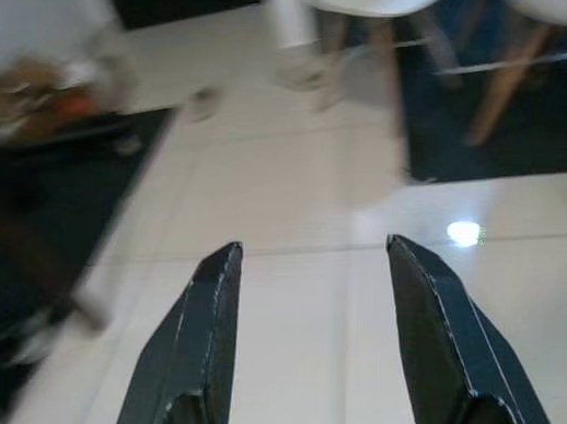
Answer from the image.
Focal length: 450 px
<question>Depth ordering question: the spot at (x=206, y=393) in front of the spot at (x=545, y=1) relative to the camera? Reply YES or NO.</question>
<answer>YES</answer>
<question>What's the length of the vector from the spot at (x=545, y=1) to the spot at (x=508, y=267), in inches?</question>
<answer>About 21.0 inches apart.</answer>
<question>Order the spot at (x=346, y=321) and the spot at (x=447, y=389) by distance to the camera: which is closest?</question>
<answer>The spot at (x=447, y=389) sits closer.</answer>
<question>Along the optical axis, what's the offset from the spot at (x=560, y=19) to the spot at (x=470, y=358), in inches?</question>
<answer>Estimated -31.5 inches.</answer>
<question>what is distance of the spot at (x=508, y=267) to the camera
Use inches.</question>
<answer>35.2 inches or so.</answer>
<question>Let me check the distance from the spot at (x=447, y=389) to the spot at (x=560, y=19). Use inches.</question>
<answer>Best guess: 41.1 inches.</answer>
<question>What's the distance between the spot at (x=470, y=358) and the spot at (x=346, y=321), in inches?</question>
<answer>About 34.1 inches, straight-line.</answer>
